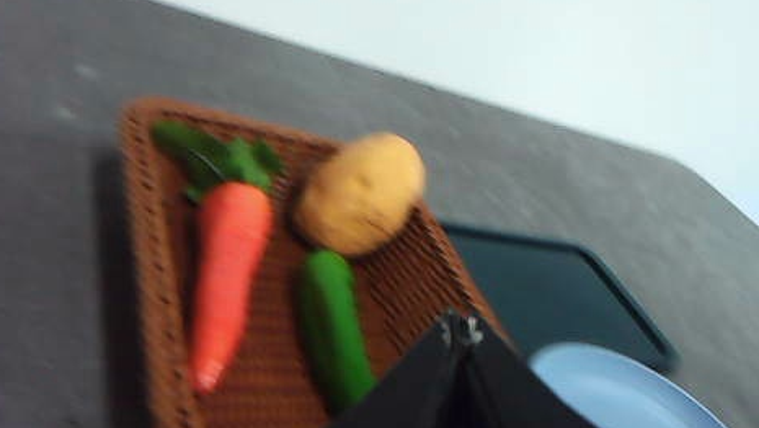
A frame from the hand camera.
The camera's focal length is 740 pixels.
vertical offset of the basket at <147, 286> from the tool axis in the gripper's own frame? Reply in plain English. The TCP, moving up or down in the gripper's own frame to center on the basket at <147, 286>, needs to go 0.078 m down.
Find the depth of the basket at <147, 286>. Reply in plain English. The basket at <147, 286> appears at a camera distance of 0.315 m.
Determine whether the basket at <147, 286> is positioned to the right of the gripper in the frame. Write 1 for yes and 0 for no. 0
